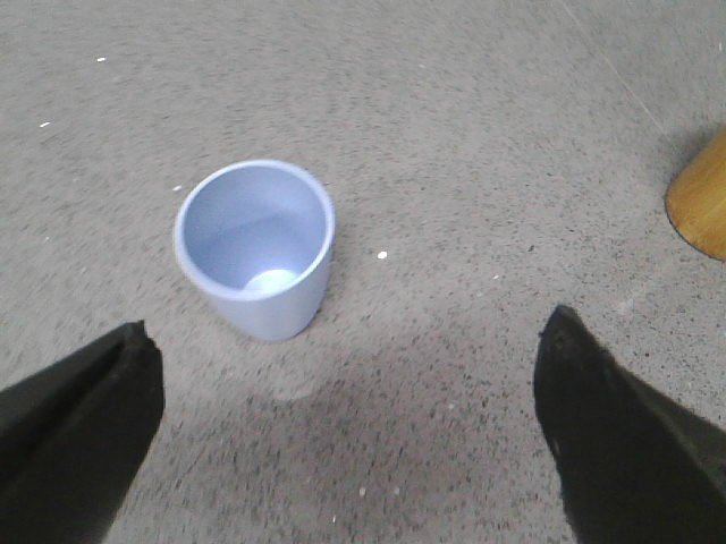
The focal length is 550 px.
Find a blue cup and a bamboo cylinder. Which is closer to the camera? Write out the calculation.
Blue cup: pixel (255, 226), depth ≈ 33.9 cm
Bamboo cylinder: pixel (697, 193), depth ≈ 38.2 cm
Depths: 33.9 < 38.2
Closer to the camera: blue cup
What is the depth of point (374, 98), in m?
0.464
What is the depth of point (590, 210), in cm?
41.6
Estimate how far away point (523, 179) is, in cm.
42.8
